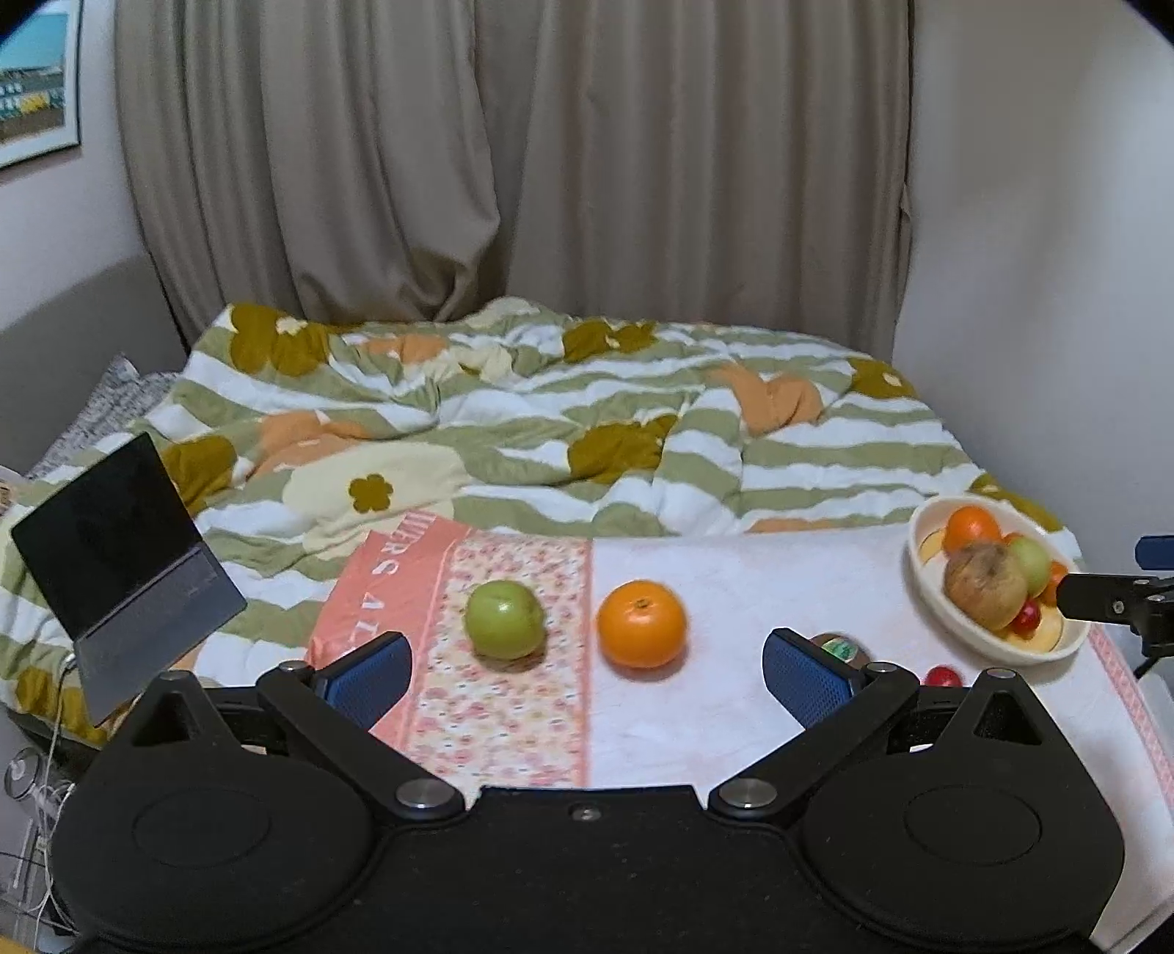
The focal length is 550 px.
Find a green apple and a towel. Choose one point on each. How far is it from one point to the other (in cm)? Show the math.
Green apple: at (505, 619), depth ~ 33.4 cm
Towel: at (734, 705), depth ~ 32.6 cm
Offset in the image plane ~ 15.5 cm
Depth offset = 33.4 - 32.6 = 0.8 cm
Straight-line distance = sqrt(offset in the image plane**2 + depth offset**2) = sqrt(15.5**2 + 0.8**2) = 15.5 cm
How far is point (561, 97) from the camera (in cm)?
103.9
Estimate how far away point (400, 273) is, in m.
1.266
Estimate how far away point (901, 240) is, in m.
1.155
